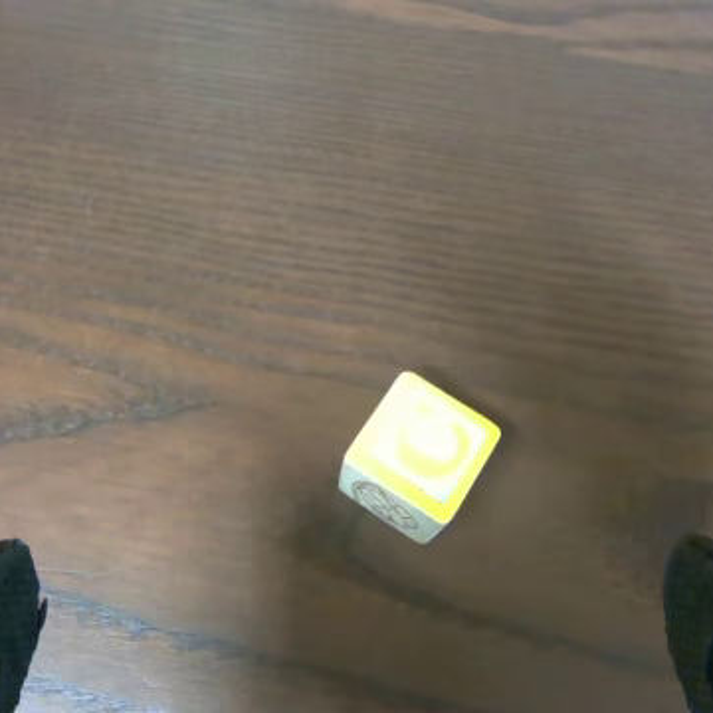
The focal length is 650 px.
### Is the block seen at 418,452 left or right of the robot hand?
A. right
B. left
A

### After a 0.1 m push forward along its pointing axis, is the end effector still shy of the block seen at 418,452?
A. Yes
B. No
B

